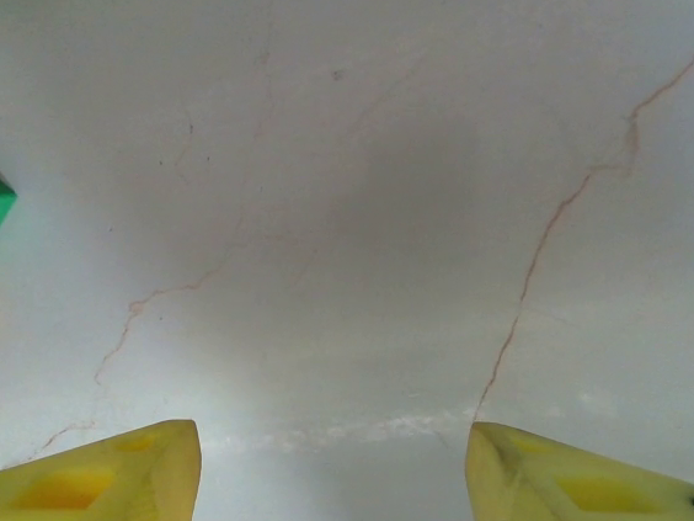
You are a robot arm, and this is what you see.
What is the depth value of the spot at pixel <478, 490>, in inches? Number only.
3.5
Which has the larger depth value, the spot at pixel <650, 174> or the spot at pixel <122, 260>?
spot at pixel <122, 260>
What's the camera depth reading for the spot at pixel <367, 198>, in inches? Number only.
5.0
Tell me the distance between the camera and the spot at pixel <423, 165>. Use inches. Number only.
4.8
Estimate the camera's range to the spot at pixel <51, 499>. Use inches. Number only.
2.7
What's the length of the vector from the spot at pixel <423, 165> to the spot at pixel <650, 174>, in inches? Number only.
2.1
